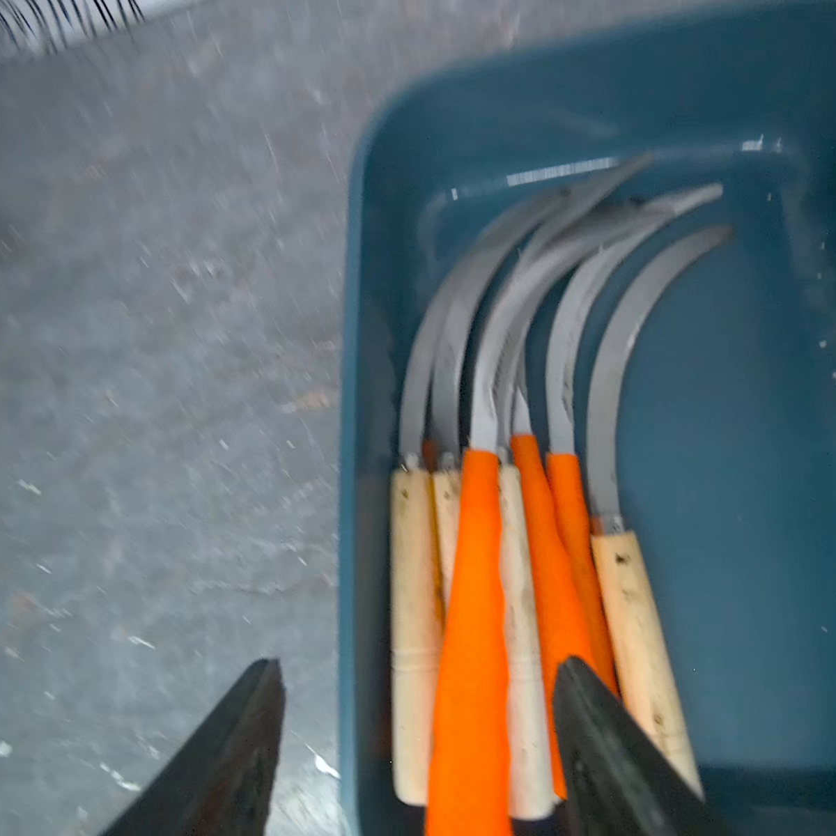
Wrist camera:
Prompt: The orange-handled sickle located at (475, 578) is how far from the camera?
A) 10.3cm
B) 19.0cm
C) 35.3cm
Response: B

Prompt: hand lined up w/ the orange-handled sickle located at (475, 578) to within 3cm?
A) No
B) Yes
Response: A

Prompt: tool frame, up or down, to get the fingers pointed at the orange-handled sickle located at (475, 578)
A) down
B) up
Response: A

